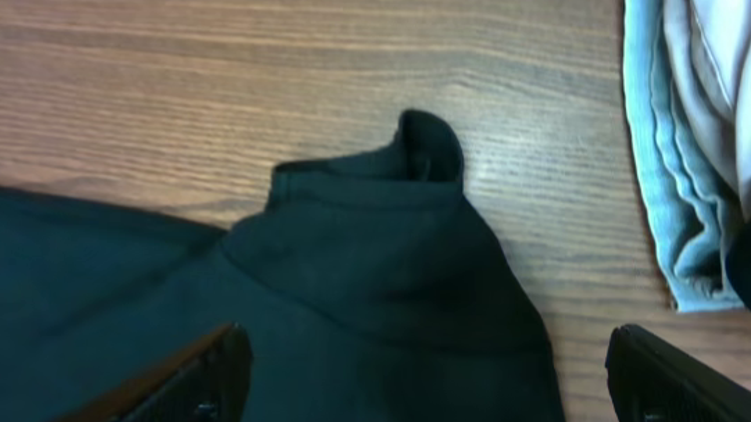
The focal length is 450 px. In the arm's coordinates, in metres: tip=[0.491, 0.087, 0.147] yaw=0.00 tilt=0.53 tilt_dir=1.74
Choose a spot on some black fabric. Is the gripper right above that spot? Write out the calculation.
Black fabric: pixel (363, 281)
Spot straight below the gripper: (456, 273)
Gap right in the image ≈ -0.049 m
Gap up in the image ≈ -0.005 m
Image right, in the arm's axes = (cos(yaw), sin(yaw)) = (cos(0.00), sin(0.00)) = (1.000, 0.000)
Image up, in the arm's axes = (-sin(yaw), cos(yaw)) = (0.000, 1.000)
Move = gap right × image right + gap up × image up = -0.049 × (1.000, 0.000) + (-0.005) × (0.000, 1.000) = (-0.049, -0.005) m
New position = tip + move = (0.491, 0.087) + (-0.049, -0.005) = (0.442, 0.082) m
Distance to move = √((-0.049)² + (-0.005)²) = 0.049 m
Lined up (within 0.02 m)? 0.049 ≥ 0.02, so no
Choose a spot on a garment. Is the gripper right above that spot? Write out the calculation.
Garment: pixel (692, 210)
Spot straight below the gripper: (456, 273)
Gap right in the image ≈ 0.113 m
Gap up in the image ≈ 0.032 m
Image right, in the arm's axes = (cos(yaw), sin(yaw)) = (cos(0.00), sin(0.00)) = (1.000, 0.000)
Image up, in the arm's axes = (-sin(yaw), cos(yaw)) = (0.000, 1.000)
Move = gap right × image right + gap up × image up = 0.113 × (1.000, 0.000) + 0.032 × (0.000, 1.000) = (0.113, 0.032) m
New position = tip + move = (0.491, 0.087) + (0.113, 0.032) = (0.604, 0.119) m
Distance to move = √(0.113² + 0.032²) = 0.117 m
Lined up (within 0.02 m)? 0.117 ≥ 0.02, so no
